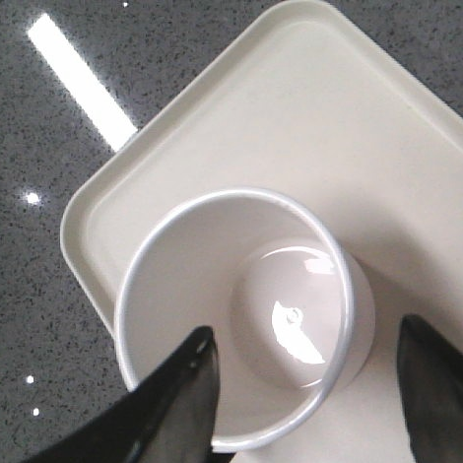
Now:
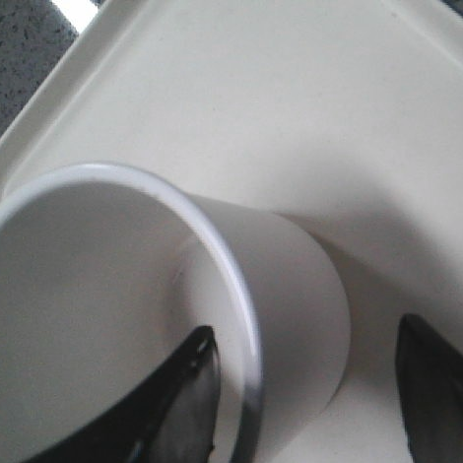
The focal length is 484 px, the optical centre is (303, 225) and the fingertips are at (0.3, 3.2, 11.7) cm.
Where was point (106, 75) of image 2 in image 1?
[185, 132]
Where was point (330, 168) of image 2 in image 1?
[361, 207]
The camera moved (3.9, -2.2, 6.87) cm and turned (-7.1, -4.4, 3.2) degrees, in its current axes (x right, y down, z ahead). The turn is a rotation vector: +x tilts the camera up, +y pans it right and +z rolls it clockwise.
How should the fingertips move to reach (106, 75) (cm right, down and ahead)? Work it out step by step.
In image 1: (185, 132)
Lens distortion: small
Corrected for the turn = (185, 132) rotated by (7.1, 4.4, -3.2) degrees = (214, 76)
Disparity in x = 214 - 106 = 108 px
Pixels from centre = 214 - 303 = -89 px
Depth = (focal length · move right - pixels from centre · move ahead) / disparity = (484 · 3.9 - (-89) · 6.87) / 108 = (1887.6 - (-611.43)) / 108 = 2499.03 / 108 = 23.1 cm
Right of the camera = (x - centre x) · depth / focal length = (106 - 303) · 23.1 / 484 = -9.4 cm
Down from the camera = (y - centre y) · depth / focal length = (75 - 225) · 23.1 / 484 = -7.2 cm
From the fingertips = (right, down, depth) - fingertips = (-9.4, -7.2, 23.1) - (0.3, 3.2, 11.7) = (-9.7, -10.4, 11.4) cm
Between the fingers? no
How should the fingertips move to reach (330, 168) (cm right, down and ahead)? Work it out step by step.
In image 1: (361, 207)
Lens distortion: small
Corrected for the turn = (361, 207) rotated by (7.1, 4.4, -3.2) degrees = (397, 141)
Disparity in x = 397 - 330 = 67 px
Pixels from centre = 397 - 303 = 94 px
Depth = (focal length · move right - pixels from centre · move ahead) / disparity = (484 · 3.9 - 94 · 6.87) / 67 = (1887.6 - 645.78) / 67 = 1241.82 / 67 = 18.5 cm
Right of the camera = (x - centre x) · depth / focal length = (330 - 303) · 18.5 / 484 = 1.0 cm
Down from the camera = (y - centre y) · depth / focal length = (168 - 225) · 18.5 / 484 = -2.2 cm
From the fingertips = (right, down, depth) - fingertips = (1.0, -2.2, 18.5) - (0.3, 3.2, 11.7) = (0.7, -5.4, 6.8) cm
Between the fingers? no
